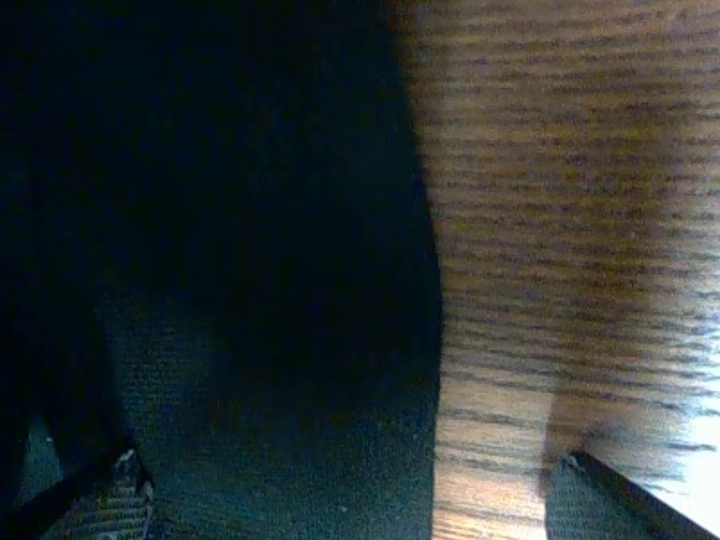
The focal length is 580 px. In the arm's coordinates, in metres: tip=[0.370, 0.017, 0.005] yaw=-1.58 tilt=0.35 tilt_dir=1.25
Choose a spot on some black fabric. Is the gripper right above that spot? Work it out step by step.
Black fabric: at (122, 108)
Spot straight below the gripper: (365, 444)
Offset right in the image ~ -0.039 m
Offset up in the image ~ 0.058 m
Image right, in the arm's axes = (cos(yaw), sin(yaw)) = (cos(-1.58), sin(-1.58)) = (-0.009, -1.000)
Image up, in the arm's axes = (-sin(yaw), cos(yaw)) = (1.000, -0.009)
Move = offset right * image right + offset up * image up = -0.039 * (-0.009, -1.000) + 0.058 * (1.000, -0.009) = (0.058, 0.038) m
Goal = tip + move = (0.370, 0.017) + (0.058, 0.038) = (0.428, 0.055) m
Distance to move = sqrt(0.058**2 + 0.038**2) = 0.069 m
Lined up (within 0.02 m)? 0.069 >= 0.02, so no
